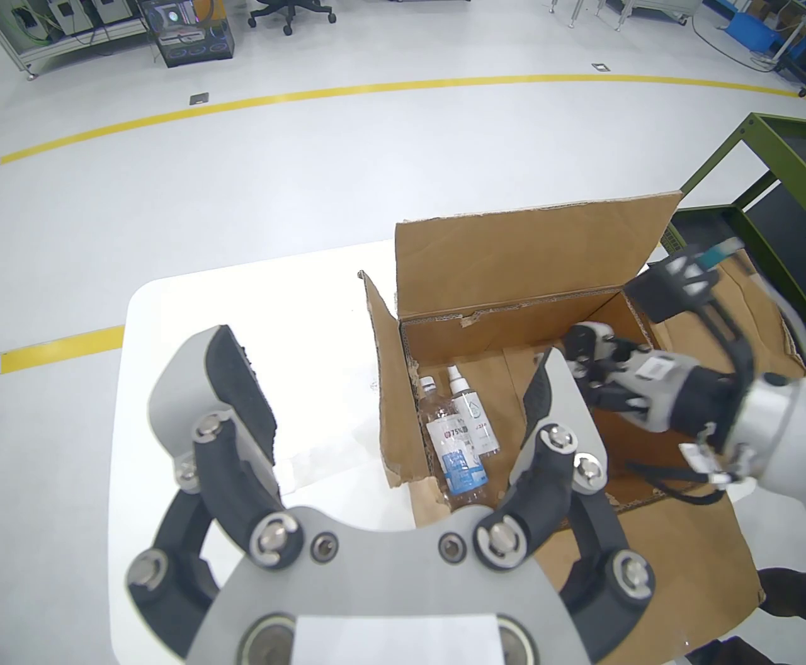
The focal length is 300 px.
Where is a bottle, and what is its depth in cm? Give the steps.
Pixel: (466, 398)
Edges: (451, 365), (491, 456)
Size in the image = sqrt((491 - 451)^2 + (456 - 365)^2) = 99 px
Actual size: about 13.8 cm
Distance = focal length * actual size / size in the image = 300 * 13.8 / 99 = 41.8 cm
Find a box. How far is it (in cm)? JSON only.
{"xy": [488, 289], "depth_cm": 33.5}
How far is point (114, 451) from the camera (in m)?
0.420
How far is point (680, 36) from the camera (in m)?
2.654
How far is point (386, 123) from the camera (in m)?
1.727
